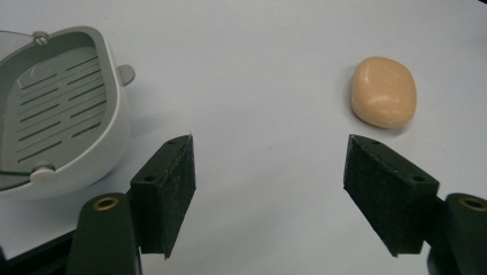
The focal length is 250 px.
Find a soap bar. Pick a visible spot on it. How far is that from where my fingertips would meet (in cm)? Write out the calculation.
Where the fingertips would meet: pixel (266, 151), depth ≈ 11.2 cm
Soap bar: pixel (383, 83), depth ≈ 22.5 cm
Ahead = object depth − fingertip depth = 22.5 − 11.2 = 11.3 cm
Right of the fingertips ≈ 11.7 cm
Down from the fingertips ≈ -5.6 cm
Distance = √(ahead² + right² + down²) = √(11.3² + 11.7² + (-5.6)²) = 17.2 cm
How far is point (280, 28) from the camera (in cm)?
31.3
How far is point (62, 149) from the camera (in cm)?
14.0
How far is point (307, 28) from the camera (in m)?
0.321
